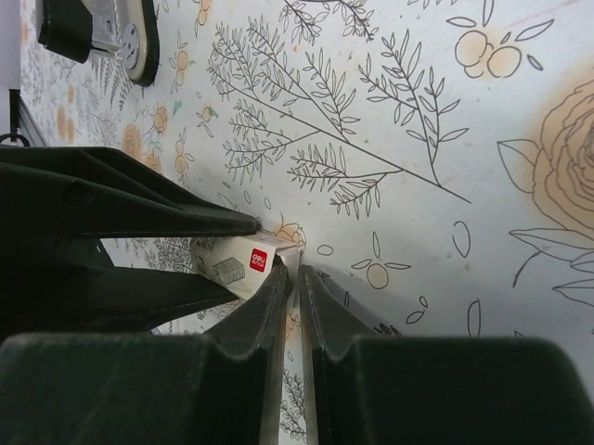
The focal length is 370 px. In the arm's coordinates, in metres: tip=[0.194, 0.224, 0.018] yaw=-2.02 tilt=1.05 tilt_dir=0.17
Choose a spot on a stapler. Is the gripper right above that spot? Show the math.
Stapler: at (75, 28)
Spot straight below the gripper: (297, 272)
Error right in the picture ≈ -0.136 m
Error up in the picture ≈ 0.126 m
Picture right, in the arm's axes = (cos(yaw), sin(yaw)) = (cos(-2.02), sin(-2.02)) = (-0.434, -0.901)
Picture up, in the arm's axes = (-sin(yaw), cos(yaw)) = (0.901, -0.434)
Move = error right · picture right + error up · picture up = -0.136 · (-0.434, -0.901) + 0.126 · (0.901, -0.434) = (0.173, 0.068) m
Target = tip + move = (0.194, 0.224) + (0.173, 0.068) = (0.367, 0.292) m
Distance to move = √(0.173² + 0.068²) = 0.186 m
Lined up (within 0.02 m)? 0.186 ≥ 0.02, so no
